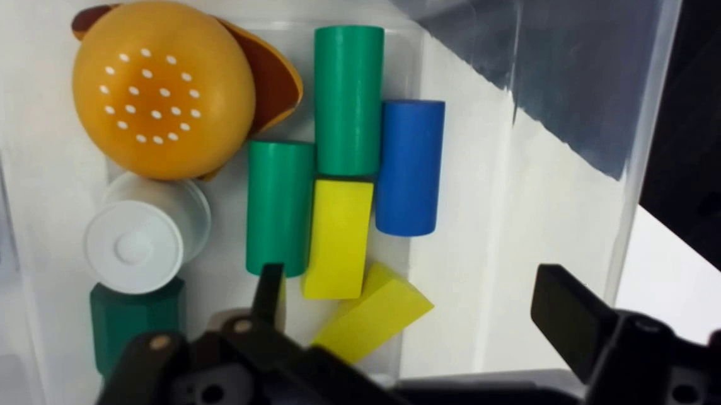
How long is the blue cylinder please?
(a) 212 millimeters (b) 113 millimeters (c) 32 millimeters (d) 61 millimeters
d
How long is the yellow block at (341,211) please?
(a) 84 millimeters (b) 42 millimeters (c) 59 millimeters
c
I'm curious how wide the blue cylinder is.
27 millimeters
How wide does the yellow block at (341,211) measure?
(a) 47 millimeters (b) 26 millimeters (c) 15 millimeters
b
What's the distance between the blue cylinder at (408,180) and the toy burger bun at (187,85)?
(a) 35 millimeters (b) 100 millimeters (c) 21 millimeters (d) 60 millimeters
b
